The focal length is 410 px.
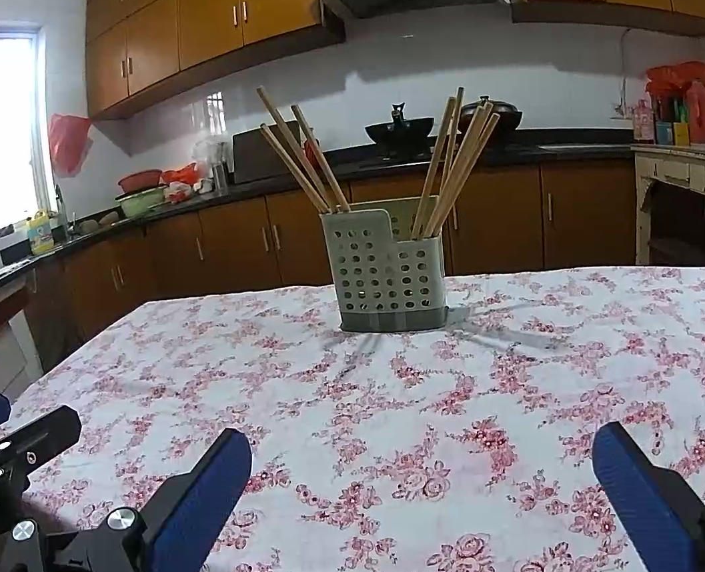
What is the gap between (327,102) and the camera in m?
2.103

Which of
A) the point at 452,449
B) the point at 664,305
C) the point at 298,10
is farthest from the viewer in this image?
the point at 298,10

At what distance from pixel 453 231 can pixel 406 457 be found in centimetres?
142.1

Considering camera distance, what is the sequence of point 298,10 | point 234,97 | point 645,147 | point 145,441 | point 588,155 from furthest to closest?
point 234,97 → point 298,10 → point 588,155 → point 645,147 → point 145,441

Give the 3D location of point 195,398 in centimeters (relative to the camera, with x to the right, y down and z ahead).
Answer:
(-17.1, 11.5, 40.5)

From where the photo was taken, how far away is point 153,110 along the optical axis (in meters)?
2.381

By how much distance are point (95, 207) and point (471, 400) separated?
268.3 centimetres

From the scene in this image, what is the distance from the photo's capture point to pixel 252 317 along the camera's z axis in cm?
60.3

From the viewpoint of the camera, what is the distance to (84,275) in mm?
1572

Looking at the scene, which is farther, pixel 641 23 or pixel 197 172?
pixel 197 172

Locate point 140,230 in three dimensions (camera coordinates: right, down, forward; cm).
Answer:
(-112.4, -30.0, 194.8)

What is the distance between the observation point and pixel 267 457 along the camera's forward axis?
0.988 ft

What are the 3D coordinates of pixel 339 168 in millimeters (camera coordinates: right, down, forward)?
(-70, -548, 1874)

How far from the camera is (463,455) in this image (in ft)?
0.863

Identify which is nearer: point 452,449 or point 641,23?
point 452,449

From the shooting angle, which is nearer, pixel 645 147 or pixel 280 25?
pixel 645 147

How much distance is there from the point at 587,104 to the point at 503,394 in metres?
2.073

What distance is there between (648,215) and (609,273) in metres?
1.084

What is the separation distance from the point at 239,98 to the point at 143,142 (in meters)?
0.829

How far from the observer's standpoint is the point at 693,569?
0.140ft

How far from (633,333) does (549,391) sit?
152 mm

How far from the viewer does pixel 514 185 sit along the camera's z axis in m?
1.483

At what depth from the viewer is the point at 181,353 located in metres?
0.522
